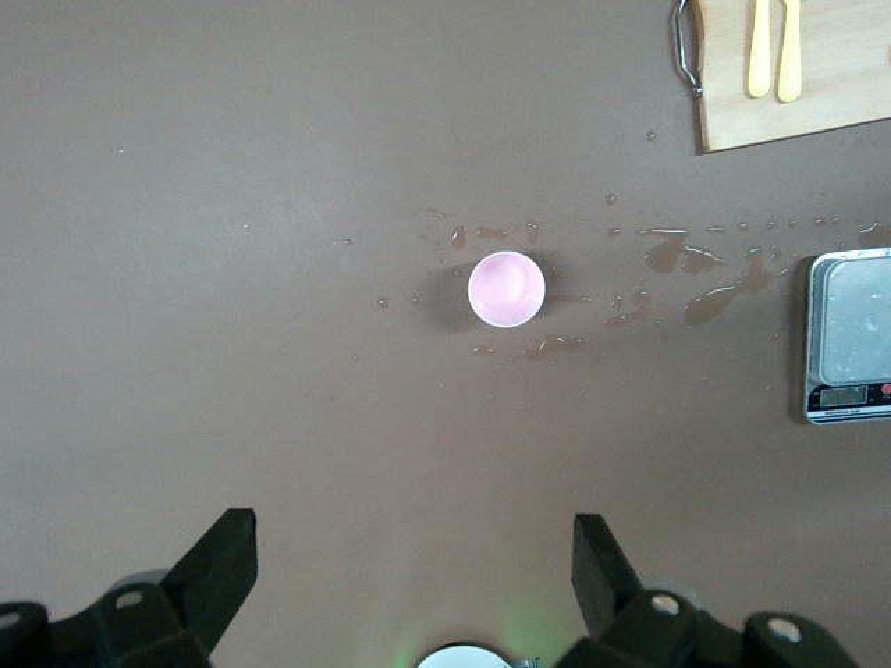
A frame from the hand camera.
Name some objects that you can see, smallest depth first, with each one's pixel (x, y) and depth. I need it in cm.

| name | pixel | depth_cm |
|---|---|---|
| wooden cutting board | [845, 45] | 55.7 |
| yellow handled utensil | [759, 78] | 56.1 |
| yellow handled utensil | [790, 82] | 56.2 |
| digital kitchen scale | [848, 351] | 60.2 |
| pink cup | [506, 290] | 61.3 |

